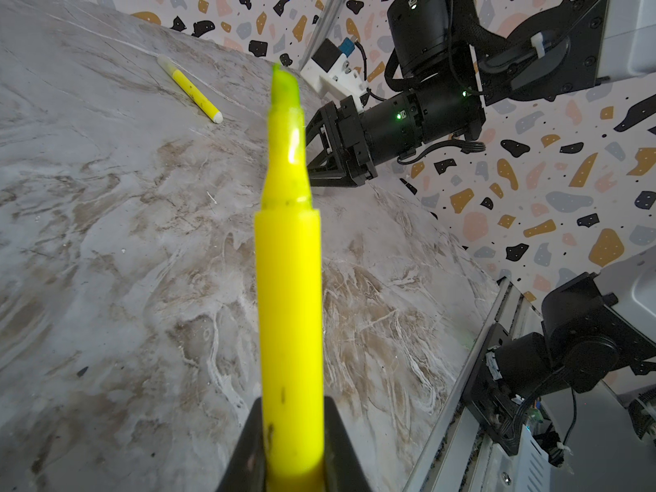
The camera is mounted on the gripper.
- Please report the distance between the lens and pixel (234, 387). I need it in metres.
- 0.193 m.
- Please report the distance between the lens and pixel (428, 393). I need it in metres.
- 0.302 m.
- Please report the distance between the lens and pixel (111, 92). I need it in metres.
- 0.307 m.
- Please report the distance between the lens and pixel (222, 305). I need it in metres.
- 0.226 m.
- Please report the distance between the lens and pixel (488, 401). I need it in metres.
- 0.338 m.
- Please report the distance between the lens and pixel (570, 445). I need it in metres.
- 0.389 m.
